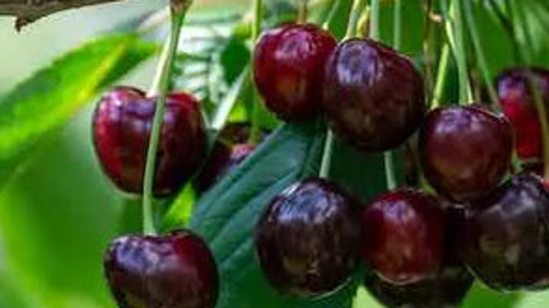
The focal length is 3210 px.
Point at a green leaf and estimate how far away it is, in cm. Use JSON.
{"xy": [232, 247], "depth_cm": 64.6}
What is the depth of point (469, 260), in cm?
62.6
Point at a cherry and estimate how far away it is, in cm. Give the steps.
Pixel: (309, 238)
Edges: (290, 294), (329, 182)
Span in the image = √((329 - 290)² + (294 - 182)²) = 119 px
True span ≈ 2.3 cm
Distance from the camera = focal length · true span / span in the image = 3210 · 2.3 / 119 = 62.0 cm
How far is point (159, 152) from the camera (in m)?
0.656
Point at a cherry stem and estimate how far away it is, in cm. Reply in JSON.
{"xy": [161, 109], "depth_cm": 64.4}
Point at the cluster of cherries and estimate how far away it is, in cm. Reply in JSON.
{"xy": [396, 221], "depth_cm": 61.8}
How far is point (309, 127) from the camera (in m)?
0.653
